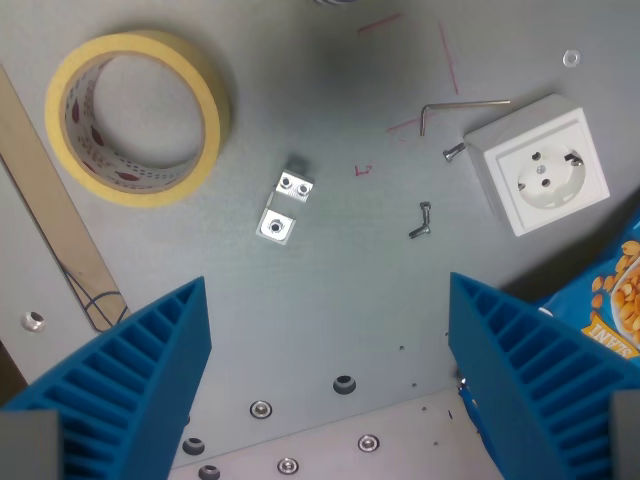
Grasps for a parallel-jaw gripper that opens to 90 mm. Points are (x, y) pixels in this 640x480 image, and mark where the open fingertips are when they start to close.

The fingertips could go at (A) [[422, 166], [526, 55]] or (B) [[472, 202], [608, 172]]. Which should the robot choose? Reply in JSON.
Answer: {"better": "B", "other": "slips"}

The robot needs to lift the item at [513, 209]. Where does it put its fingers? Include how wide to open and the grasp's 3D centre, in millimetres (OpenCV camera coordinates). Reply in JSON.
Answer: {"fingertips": [[470, 189], [595, 134]], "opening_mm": 82, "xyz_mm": [132, -53, 386]}

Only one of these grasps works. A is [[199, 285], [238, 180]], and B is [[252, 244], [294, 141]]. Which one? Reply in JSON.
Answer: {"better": "B", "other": "misses"}

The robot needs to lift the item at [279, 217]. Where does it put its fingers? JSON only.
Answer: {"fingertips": [[254, 187], [314, 211]]}

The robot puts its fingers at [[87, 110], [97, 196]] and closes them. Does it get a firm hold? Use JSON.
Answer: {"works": false, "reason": "finger_hits_object"}

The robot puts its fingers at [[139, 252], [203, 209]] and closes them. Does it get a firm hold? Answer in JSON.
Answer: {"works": false, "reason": "misses"}

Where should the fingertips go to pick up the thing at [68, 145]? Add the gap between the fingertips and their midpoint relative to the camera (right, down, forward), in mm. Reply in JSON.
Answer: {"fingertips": [[82, 26], [119, 79]], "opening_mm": 34, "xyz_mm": [-130, -113, 357]}

